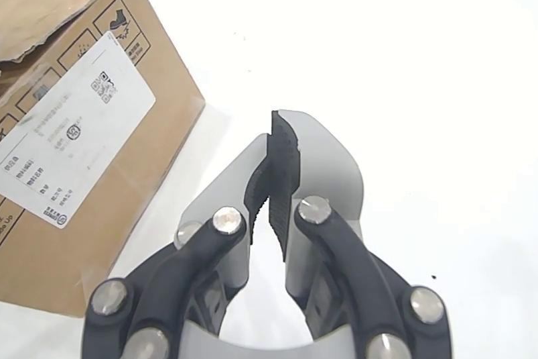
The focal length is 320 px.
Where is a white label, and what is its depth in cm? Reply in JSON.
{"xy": [63, 143], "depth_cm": 21.8}
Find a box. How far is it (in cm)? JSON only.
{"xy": [45, 74], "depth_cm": 20.0}
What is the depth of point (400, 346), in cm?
5.6
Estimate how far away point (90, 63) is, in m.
0.226
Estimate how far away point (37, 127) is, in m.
0.201
